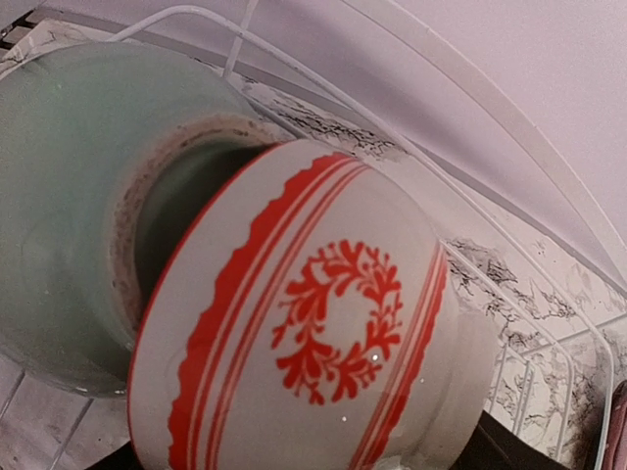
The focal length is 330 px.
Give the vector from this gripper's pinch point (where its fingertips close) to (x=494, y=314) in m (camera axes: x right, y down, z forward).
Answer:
(0.128, 0.001, 0.124)

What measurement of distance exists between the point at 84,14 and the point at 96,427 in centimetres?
29.3

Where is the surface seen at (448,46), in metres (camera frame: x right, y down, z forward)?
(0.041, -0.063, 0.088)

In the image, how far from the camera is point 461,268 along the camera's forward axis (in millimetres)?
218

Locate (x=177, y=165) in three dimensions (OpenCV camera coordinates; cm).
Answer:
(-2.7, -1.4, 5.7)

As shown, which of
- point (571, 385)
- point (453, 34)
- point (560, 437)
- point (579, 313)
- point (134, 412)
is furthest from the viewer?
point (579, 313)

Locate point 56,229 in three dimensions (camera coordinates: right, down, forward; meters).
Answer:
(-0.046, -0.002, 0.046)

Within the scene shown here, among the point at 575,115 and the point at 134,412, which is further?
the point at 575,115

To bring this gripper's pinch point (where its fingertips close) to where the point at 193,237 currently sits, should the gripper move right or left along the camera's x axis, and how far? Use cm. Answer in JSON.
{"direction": "left", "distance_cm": 2.2}

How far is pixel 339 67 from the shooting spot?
21.4 cm

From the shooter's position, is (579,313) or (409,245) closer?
(409,245)

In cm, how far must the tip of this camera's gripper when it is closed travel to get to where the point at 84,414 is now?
10.9

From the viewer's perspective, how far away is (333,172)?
6.3 cm

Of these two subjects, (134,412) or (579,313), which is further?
(579,313)

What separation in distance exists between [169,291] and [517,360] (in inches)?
10.02

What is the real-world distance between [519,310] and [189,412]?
10.31 inches

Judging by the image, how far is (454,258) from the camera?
0.715ft

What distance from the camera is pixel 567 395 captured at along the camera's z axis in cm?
22.7

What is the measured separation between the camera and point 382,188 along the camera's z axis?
0.066 metres

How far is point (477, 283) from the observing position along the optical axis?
220 millimetres

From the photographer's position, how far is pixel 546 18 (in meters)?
0.138

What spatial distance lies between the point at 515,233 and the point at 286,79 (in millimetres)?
232

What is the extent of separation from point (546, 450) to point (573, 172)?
24.7 centimetres

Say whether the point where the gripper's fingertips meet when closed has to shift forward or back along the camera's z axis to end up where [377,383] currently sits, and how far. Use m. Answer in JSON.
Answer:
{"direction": "back", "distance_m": 0.041}

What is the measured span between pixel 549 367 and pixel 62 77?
0.343 meters

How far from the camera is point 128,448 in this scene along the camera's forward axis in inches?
2.19

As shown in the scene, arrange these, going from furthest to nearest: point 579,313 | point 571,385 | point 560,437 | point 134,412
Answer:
1. point 579,313
2. point 571,385
3. point 560,437
4. point 134,412
